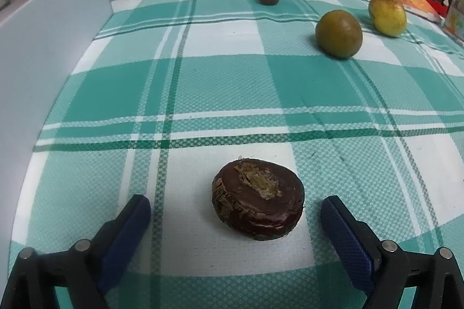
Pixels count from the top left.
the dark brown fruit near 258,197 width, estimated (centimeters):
4.3
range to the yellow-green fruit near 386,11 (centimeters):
21.6
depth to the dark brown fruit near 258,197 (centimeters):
9.6
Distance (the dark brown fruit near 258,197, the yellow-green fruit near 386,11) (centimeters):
29.7
